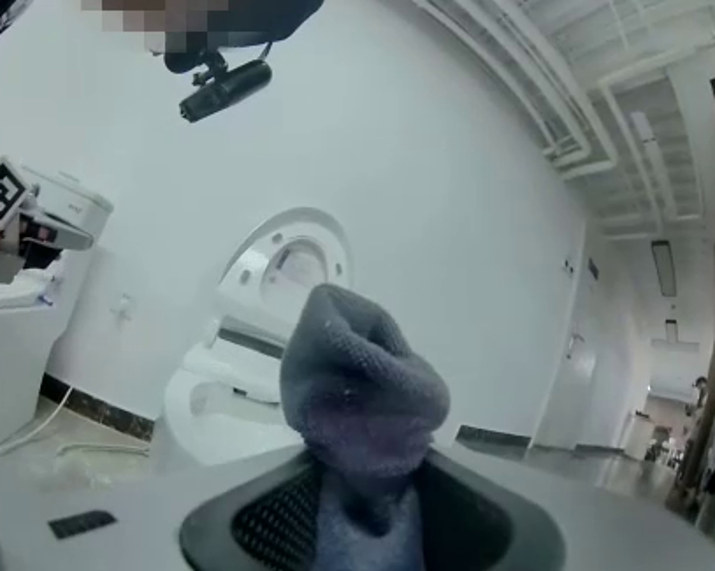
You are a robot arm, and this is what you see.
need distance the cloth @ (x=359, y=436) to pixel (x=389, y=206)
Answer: 116.7 centimetres.
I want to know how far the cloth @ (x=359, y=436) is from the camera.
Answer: 7.5 centimetres.
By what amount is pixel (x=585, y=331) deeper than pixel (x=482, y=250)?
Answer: 55.2 centimetres.
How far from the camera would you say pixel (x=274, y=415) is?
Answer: 65.2 centimetres.
